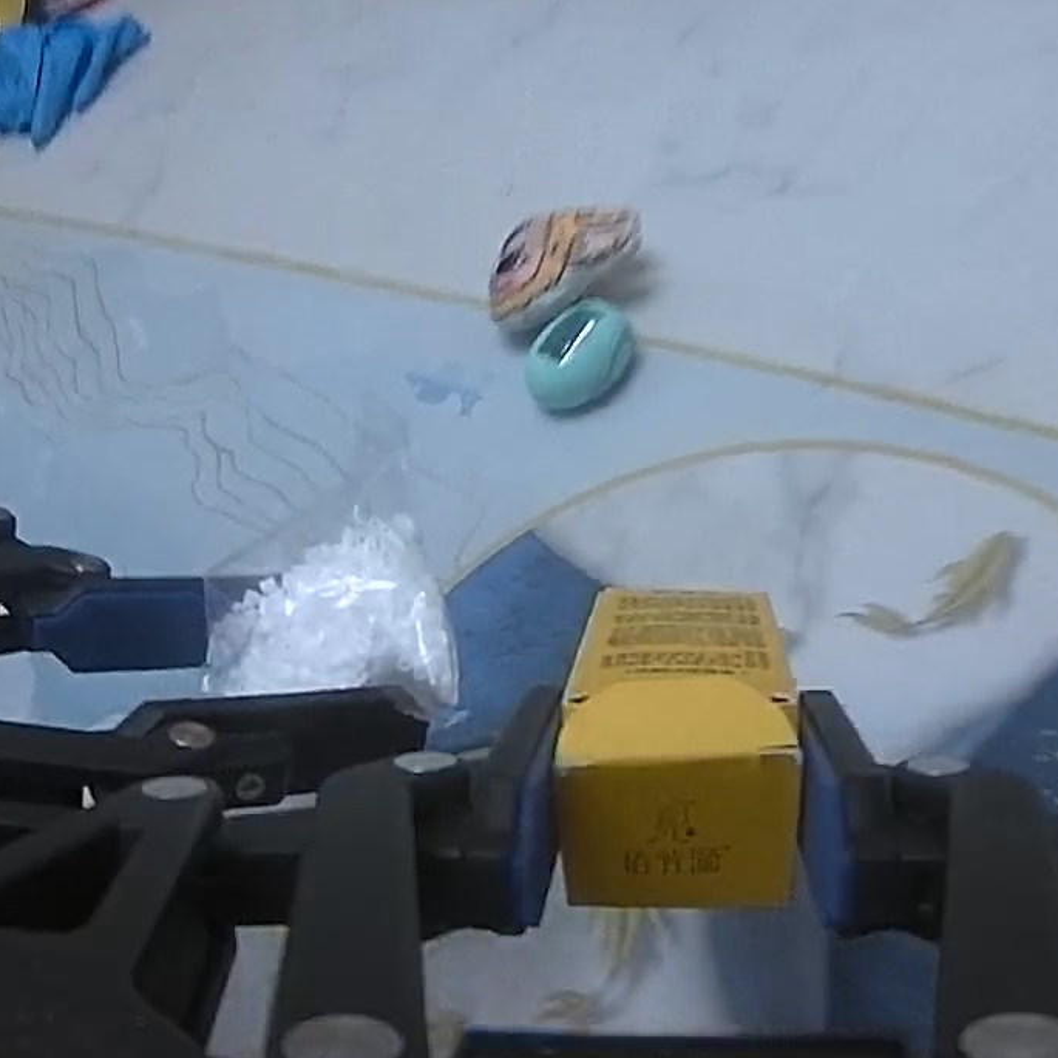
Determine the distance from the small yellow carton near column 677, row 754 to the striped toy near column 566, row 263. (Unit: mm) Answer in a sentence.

The straight-line distance between the small yellow carton near column 677, row 754 and the striped toy near column 566, row 263 is 286 mm.

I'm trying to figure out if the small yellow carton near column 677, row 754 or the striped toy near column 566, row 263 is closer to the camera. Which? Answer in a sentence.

Of the small yellow carton near column 677, row 754 and the striped toy near column 566, row 263, the one in front from the camera's view is the small yellow carton.

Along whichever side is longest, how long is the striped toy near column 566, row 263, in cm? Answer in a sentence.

At its longest, the striped toy near column 566, row 263 measures roughly 6.1 cm.

